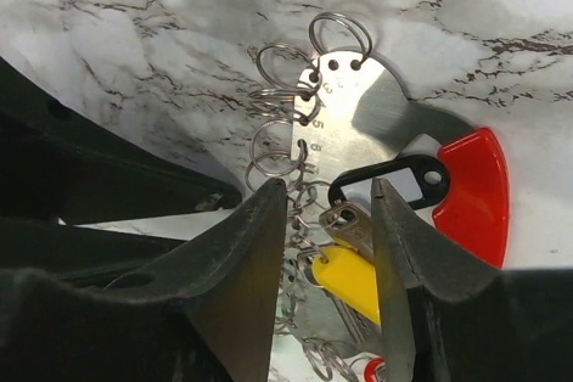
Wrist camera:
Operator: Are the gripper fingertips closer than 10 cm to the yellow-headed key near <347, 275>?
[1] Yes [2] No
Robot: 1
